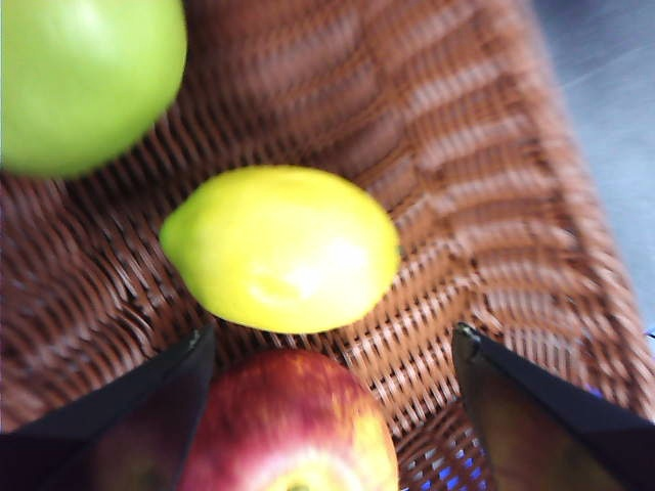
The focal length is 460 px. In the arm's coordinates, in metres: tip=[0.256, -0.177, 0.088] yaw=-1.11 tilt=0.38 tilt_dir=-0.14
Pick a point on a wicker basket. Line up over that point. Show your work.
Wicker basket: at (460, 153)
Going straight down, the gripper lands at: (321, 325)
Error right in the image ≈ 0.064 m
Error up in the image ≈ 0.061 m
Image right, in the arm's axes = (cos(yaw), sin(yaw)) = (cos(-1.11), sin(-1.11)) = (0.445, -0.896)
Image up, in the arm's axes = (-sin(yaw), cos(yaw)) = (0.896, 0.445)
Move = error right × image right + error up × image up = 0.064 × (0.445, -0.896) + 0.061 × (0.896, 0.445) = (0.083, -0.030) m
Goal = tip + move = (0.256, -0.177) + (0.083, -0.030) = (0.339, -0.207) m
Distance to move = √(0.083² + (-0.030)²) = 0.088 m
Lined up already (within 0.02 m)? 0.088 ≥ 0.02, so no
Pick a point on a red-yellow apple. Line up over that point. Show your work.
Red-yellow apple: at (292, 423)
Going straight down, the gripper lands at: (321, 325)
Error right in the image ≈ -0.011 m
Error up in the image ≈ -0.027 m
Image right, in the arm's axes = (cos(yaw), sin(yaw)) = (cos(-1.11), sin(-1.11)) = (0.445, -0.896)
Image up, in the arm's axes = (-sin(yaw), cos(yaw)) = (0.896, 0.445)
Move = error right × image right + error up × image up = -0.011 × (0.445, -0.896) + (-0.027) × (0.896, 0.445) = (-0.029, -0.002) m
Goal = tip + move = (0.256, -0.177) + (-0.029, -0.002) = (0.227, -0.179) m
Distance to move = √((-0.029)² + (-0.002)²) = 0.029 m
Lined up already (within 0.02 m)? 0.029 ≥ 0.02, so no
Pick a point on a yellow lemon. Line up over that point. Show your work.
Yellow lemon: at (281, 250)
Going straight down, the gripper lands at: (321, 325)
Error right in the image ≈ -0.013 m
Error up in the image ≈ 0.025 m
Image right, in the arm's axes = (cos(yaw), sin(yaw)) = (cos(-1.11), sin(-1.11)) = (0.445, -0.896)
Image up, in the arm's axes = (-sin(yaw), cos(yaw)) = (0.896, 0.445)
Move = error right × image right + error up × image up = -0.013 × (0.445, -0.896) + 0.025 × (0.896, 0.445) = (0.017, 0.023) m
Goal = tip + move = (0.256, -0.177) + (0.017, 0.023) = (0.273, -0.154) m
Distance to move = √(0.017² + 0.023²) = 0.029 m
Lined up already (within 0.02 m)? 0.029 ≥ 0.02, so no
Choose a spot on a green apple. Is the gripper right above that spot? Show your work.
Green apple: at (88, 77)
Going straight down, the gripper lands at: (321, 325)
Error right in the image ≈ -0.063 m
Error up in the image ≈ 0.071 m
Image right, in the arm's axes = (cos(yaw), sin(yaw)) = (cos(-1.11), sin(-1.11)) = (0.445, -0.896)
Image up, in the arm's axes = (-sin(yaw), cos(yaw)) = (0.896, 0.445)
Move = error right × image right + error up × image up = -0.063 × (0.445, -0.896) + 0.071 × (0.896, 0.445) = (0.036, 0.088) m
Goal = tip + move = (0.256, -0.177) + (0.036, 0.088) = (0.292, -0.089) m
Distance to move = √(0.036² + 0.088²) = 0.095 m
Lined up (within 0.02 m)? 0.095 ≥ 0.02, so no
